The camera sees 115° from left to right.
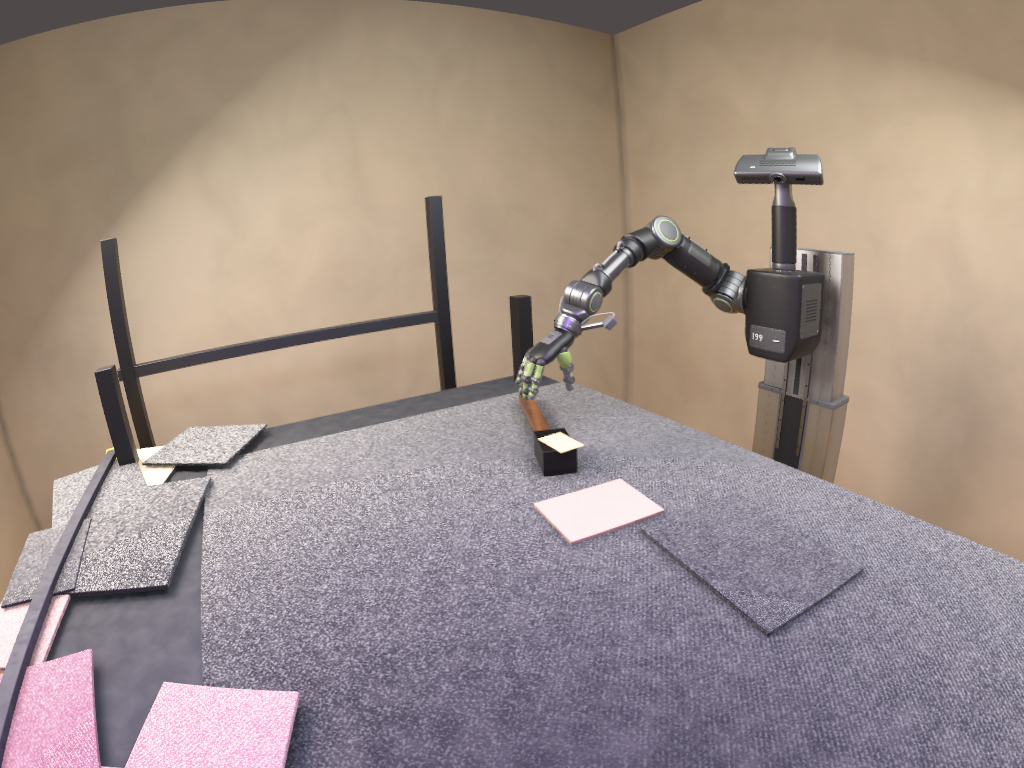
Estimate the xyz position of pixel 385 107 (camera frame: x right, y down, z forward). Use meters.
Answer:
(-0.609, -1.330, 2.167)

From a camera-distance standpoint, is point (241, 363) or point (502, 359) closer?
point (241, 363)

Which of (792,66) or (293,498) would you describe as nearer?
(293,498)

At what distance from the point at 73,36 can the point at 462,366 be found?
2.65 meters

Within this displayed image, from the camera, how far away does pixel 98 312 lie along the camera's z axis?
1727mm

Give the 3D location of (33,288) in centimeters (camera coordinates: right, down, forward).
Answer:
(-210.9, -42.1, 152.8)

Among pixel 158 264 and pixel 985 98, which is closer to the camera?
pixel 985 98

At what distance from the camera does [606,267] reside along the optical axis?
1.11 meters

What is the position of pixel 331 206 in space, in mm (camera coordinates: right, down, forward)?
(-835, -821, 2172)

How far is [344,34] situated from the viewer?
1.96 metres

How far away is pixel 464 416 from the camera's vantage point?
1463 millimetres

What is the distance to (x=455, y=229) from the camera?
2.51 m

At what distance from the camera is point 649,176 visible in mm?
2763

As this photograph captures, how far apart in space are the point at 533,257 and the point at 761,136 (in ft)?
4.53

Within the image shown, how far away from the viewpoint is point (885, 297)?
1714mm

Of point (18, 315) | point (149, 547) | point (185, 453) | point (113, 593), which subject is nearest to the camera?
point (113, 593)

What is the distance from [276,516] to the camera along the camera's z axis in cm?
94.8

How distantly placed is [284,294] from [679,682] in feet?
7.20

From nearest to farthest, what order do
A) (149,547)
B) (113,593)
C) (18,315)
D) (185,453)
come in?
(113,593)
(149,547)
(185,453)
(18,315)

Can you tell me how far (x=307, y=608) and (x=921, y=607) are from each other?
93.2 centimetres

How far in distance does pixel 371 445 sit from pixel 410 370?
1.30 m

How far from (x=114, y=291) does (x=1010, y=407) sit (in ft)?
10.45

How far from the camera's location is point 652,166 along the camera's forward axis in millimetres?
2722
